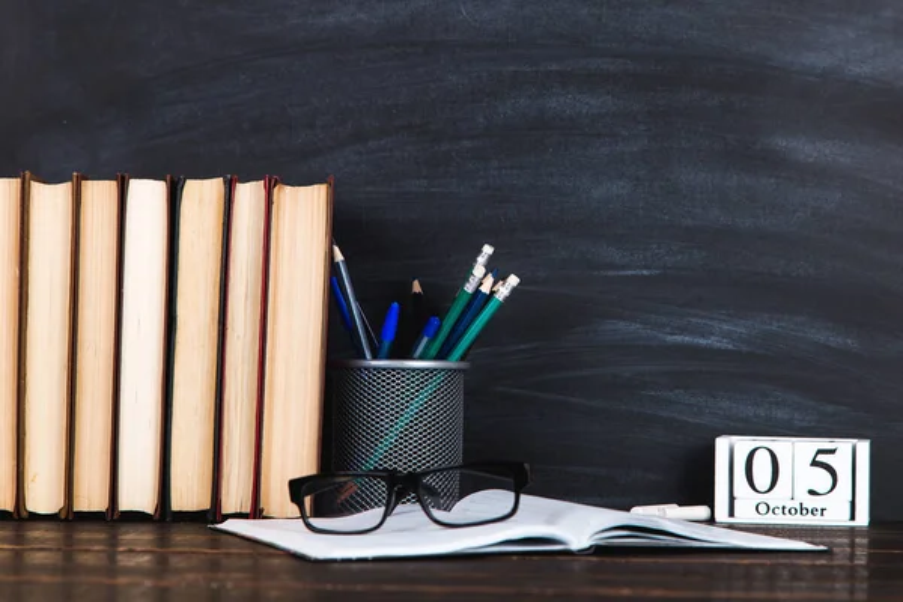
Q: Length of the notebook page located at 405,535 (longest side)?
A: approx. 18.3 centimeters
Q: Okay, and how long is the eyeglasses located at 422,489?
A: approx. 13.7 centimeters
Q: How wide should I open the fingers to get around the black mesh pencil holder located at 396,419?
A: approx. 8.8 centimeters
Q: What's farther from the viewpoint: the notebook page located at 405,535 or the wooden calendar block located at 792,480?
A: the wooden calendar block
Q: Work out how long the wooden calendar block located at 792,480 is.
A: approx. 9.4 centimeters
